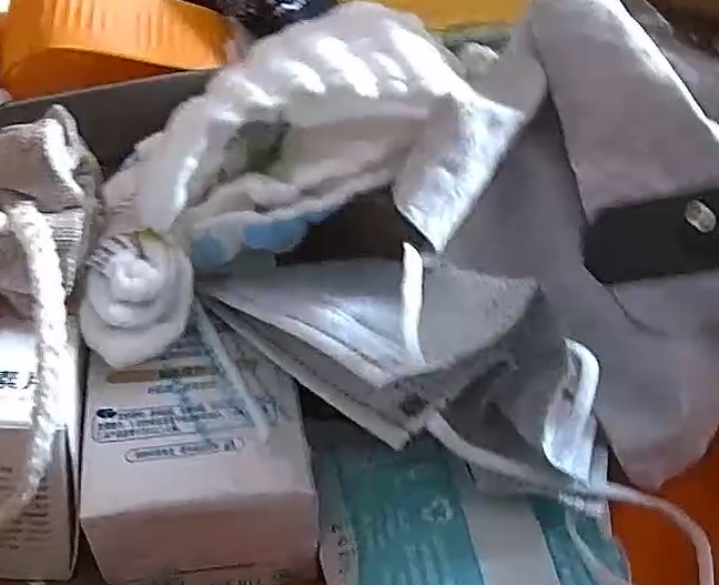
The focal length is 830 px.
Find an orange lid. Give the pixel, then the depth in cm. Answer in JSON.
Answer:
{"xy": [100, 24], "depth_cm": 28.9}

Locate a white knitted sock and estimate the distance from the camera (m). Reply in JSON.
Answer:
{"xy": [344, 102], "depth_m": 0.200}

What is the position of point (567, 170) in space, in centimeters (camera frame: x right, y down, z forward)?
(5.6, -3.4, 22.0)

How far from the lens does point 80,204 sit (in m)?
0.187

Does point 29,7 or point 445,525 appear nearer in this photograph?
point 445,525

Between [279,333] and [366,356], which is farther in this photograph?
[279,333]

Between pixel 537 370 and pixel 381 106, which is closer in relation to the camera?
pixel 537 370

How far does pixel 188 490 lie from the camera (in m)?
0.172

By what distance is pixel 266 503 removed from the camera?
0.174 metres

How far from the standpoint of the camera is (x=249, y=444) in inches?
7.17

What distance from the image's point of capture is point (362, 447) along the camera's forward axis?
0.189 meters

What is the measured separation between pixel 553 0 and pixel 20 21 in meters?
0.192

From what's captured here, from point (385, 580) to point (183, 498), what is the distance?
4.7cm

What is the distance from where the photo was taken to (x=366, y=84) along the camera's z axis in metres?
0.202

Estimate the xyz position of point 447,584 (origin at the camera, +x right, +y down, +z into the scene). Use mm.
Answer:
(17, 58, 157)

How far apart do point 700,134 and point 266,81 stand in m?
0.116

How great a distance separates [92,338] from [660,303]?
0.141 metres

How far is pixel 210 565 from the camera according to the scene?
17.9 centimetres

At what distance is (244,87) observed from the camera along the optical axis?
7.77 inches
